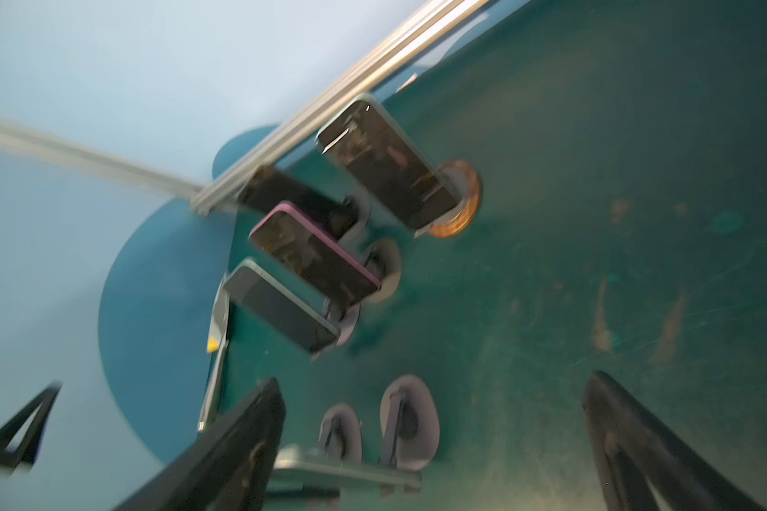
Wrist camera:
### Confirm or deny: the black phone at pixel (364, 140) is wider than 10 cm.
No.

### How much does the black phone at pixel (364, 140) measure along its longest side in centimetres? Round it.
14 cm.

